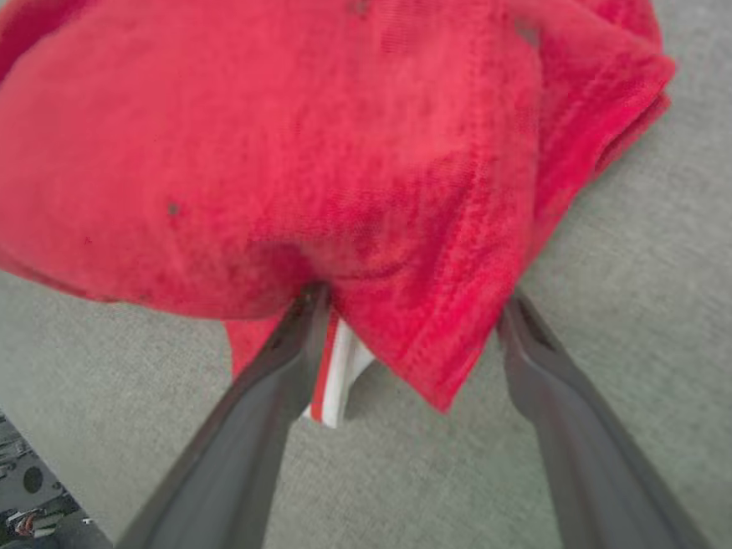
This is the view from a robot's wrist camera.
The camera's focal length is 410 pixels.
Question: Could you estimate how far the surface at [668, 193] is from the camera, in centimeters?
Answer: Looks like 12.3 centimeters.

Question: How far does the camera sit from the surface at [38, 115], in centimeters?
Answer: Roughly 9.0 centimeters.

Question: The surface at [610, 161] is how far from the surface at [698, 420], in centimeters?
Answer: My estimate is 8.2 centimeters.

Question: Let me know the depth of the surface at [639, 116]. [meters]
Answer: Depth: 0.110 meters.

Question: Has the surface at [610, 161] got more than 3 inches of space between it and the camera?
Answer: Yes

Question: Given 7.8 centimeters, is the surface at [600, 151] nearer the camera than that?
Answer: No

